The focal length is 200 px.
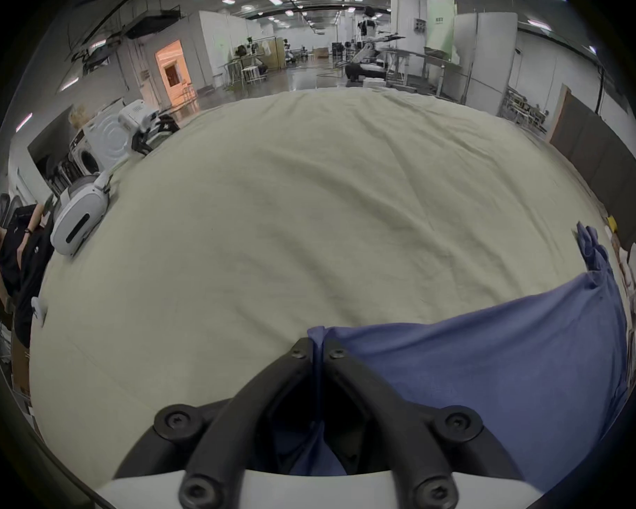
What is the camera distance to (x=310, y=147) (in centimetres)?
22.5

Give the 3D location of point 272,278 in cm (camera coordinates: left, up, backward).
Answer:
(3.1, -1.6, -13.0)

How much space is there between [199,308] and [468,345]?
0.597 ft

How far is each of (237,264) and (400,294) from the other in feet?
0.377

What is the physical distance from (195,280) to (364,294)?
12.3cm

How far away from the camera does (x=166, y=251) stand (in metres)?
0.151

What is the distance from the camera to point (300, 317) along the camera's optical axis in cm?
11.4

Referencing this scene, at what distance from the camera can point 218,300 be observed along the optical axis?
123mm

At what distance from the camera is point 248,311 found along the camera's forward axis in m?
0.118

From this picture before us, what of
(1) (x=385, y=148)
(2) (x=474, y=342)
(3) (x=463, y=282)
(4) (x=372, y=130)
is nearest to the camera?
(2) (x=474, y=342)

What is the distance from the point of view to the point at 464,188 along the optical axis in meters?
0.172

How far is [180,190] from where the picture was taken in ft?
0.672

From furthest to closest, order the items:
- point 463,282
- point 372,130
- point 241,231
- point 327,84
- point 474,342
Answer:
point 327,84
point 372,130
point 241,231
point 463,282
point 474,342

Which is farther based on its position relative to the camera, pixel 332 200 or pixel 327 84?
pixel 327 84

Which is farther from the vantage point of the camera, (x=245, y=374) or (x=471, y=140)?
(x=471, y=140)

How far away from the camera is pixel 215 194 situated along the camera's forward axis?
0.618 feet

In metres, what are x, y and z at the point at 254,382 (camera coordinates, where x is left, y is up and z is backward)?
(0.026, -0.051, -0.066)

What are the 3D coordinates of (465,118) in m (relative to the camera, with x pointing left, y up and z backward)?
(-0.377, 0.349, -0.332)

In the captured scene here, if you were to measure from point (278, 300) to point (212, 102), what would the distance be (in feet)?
15.767

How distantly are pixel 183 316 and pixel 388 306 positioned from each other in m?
0.141

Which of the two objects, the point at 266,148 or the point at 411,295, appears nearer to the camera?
the point at 411,295

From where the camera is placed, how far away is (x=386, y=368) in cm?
9.4

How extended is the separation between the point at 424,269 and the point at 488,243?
0.079 m
